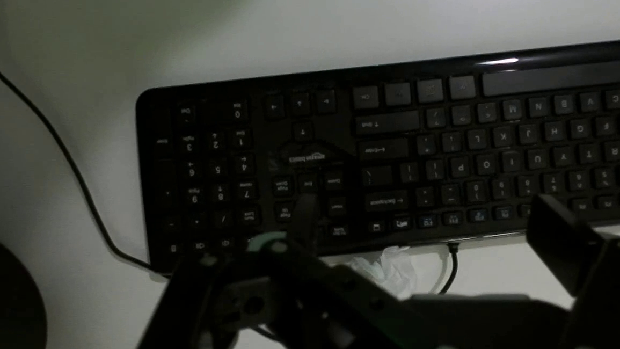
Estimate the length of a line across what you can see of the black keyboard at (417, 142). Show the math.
True size ≈ 13.5 cm
Edges: (409, 63), (428, 243)
Apparent size = sqrt((428 - 409)^2 + (243 - 63)^2) = 181 px
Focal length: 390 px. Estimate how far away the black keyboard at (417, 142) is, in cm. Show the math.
Distance = focal length * true size / apparent size = 390 * 13.5 / 181 = 29.1 cm
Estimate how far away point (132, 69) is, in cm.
30.2
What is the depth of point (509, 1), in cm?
30.1
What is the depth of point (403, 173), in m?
0.290
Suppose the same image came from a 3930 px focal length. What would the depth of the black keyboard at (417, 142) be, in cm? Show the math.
Distance = focal length * true size / apparent size = 3930 * 13.5 / 181 = 293.1 cm
